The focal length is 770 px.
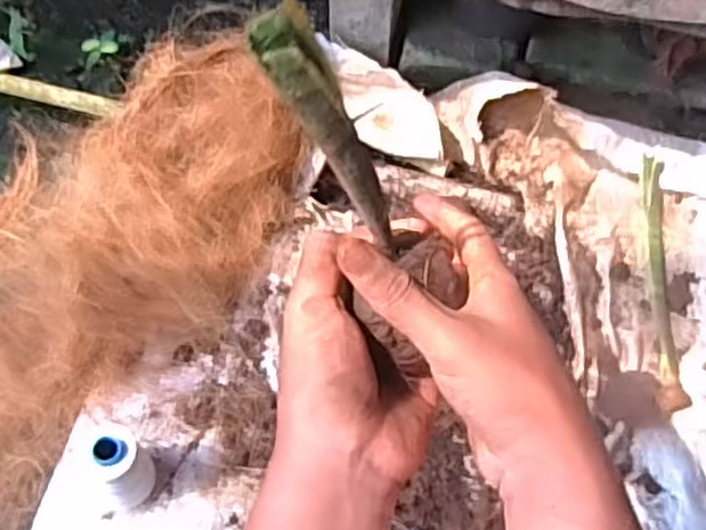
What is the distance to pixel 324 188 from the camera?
0.86 meters

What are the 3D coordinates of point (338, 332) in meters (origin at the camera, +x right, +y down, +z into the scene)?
(-0.006, 0.030, 0.352)

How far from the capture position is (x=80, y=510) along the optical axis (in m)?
0.72

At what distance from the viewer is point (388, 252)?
35.9cm

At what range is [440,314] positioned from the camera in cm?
34.4

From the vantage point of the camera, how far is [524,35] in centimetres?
92.6

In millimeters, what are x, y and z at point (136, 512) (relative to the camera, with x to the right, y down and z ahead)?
(-199, 228, 724)

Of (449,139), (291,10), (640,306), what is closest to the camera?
(291,10)

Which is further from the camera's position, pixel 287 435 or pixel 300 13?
pixel 287 435

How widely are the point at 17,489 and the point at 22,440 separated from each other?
4.5 cm

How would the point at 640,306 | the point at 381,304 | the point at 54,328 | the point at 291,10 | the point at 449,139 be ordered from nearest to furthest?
the point at 291,10 < the point at 381,304 < the point at 54,328 < the point at 640,306 < the point at 449,139

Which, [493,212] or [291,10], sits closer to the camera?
[291,10]

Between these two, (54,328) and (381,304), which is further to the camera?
(54,328)

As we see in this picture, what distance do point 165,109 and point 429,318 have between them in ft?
1.67

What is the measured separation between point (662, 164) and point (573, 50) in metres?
0.18

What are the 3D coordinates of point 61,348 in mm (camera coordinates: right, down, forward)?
(-270, 77, 725)

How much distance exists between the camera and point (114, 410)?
0.76 m

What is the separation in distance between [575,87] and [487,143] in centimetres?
13.6

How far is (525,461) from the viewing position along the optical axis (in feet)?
1.10

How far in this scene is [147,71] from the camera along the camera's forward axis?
758 millimetres

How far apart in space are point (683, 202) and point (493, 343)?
0.65m

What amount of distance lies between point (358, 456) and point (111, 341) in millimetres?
453

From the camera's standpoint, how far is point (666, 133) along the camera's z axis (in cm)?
89.9
